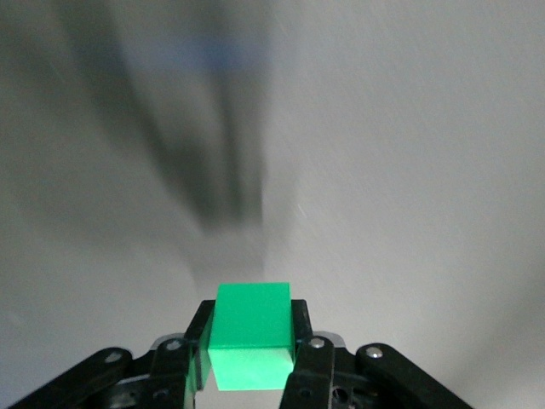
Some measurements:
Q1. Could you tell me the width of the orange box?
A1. no orange box visible

